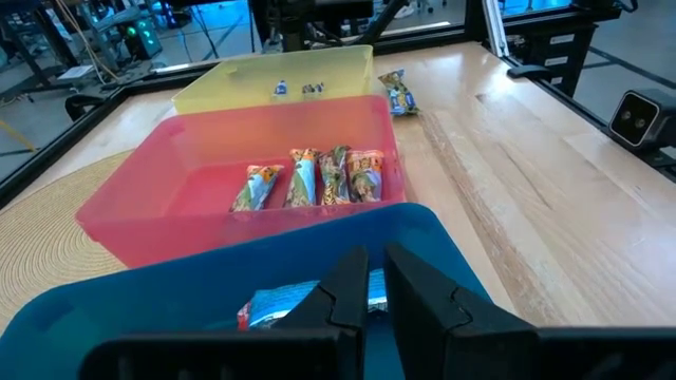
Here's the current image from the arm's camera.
The remaining forward travel before the fingers are even with the blue tray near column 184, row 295 is 86 millimeters.
The lateral correction needed for the blue tray is to the left.
Seen from the hand camera, aiming at the blue tray calls for a shift down.
